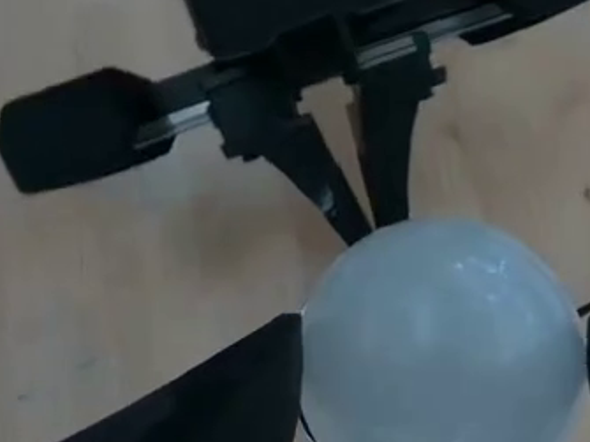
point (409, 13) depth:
17.7 cm
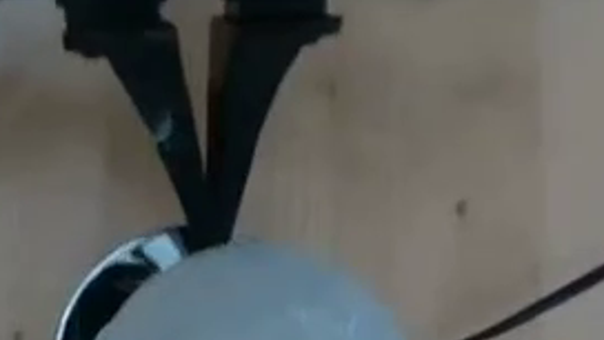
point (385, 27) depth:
30.0 cm
